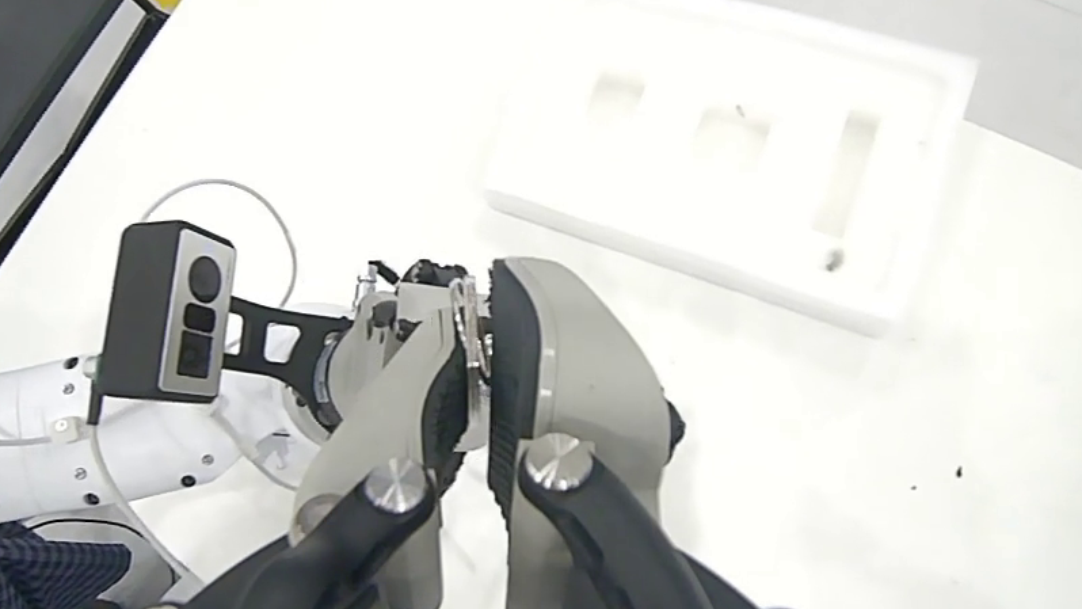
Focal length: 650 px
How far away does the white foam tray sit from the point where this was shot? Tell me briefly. Roughly 463 millimeters from the viewpoint.
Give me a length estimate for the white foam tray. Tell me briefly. Roughly 311 millimeters at its longest.
